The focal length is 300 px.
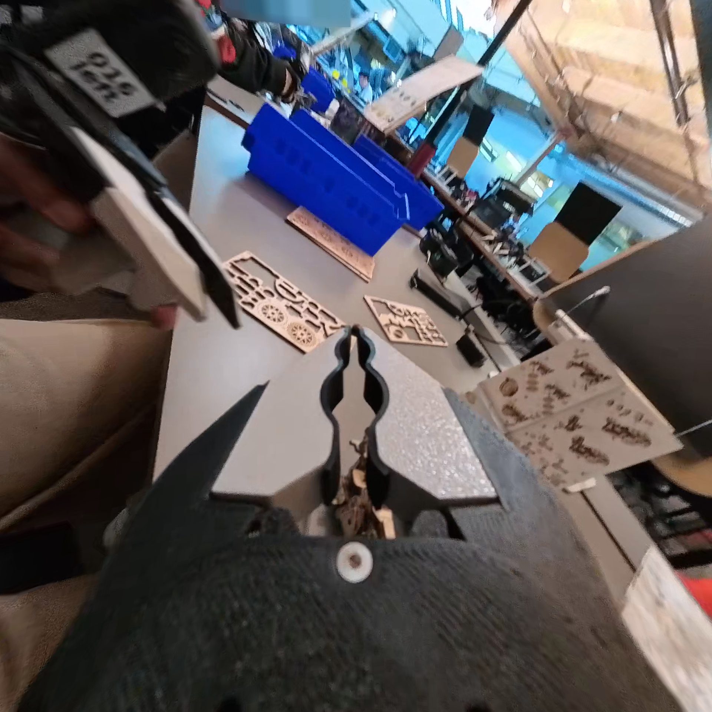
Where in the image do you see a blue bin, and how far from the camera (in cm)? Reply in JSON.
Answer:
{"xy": [339, 185], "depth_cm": 50.3}

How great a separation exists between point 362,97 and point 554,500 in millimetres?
6032

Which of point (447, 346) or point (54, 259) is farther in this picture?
point (447, 346)

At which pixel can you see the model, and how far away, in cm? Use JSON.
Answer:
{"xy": [356, 497], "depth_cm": 19.9}

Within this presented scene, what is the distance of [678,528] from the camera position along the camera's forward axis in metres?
2.727

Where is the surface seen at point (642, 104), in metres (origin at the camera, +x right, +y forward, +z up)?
(4.205, 4.379, 3.689)

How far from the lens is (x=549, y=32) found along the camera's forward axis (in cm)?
461.3

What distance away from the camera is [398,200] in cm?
68.6

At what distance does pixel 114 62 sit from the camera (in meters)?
0.165

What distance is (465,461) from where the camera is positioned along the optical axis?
0.072 metres

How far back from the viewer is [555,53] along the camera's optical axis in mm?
4833

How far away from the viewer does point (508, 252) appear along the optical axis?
6.764 ft

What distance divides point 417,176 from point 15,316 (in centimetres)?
133.1

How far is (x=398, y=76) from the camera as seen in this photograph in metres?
4.725

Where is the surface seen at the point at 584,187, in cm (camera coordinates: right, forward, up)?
(125.0, 163.3, 92.3)

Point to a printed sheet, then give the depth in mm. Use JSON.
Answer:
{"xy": [570, 416], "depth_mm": 412}

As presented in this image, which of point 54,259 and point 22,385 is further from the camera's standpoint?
point 22,385

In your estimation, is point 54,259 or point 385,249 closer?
point 54,259

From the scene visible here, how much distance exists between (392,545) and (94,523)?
0.309 meters

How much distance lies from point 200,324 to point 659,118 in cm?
688.9
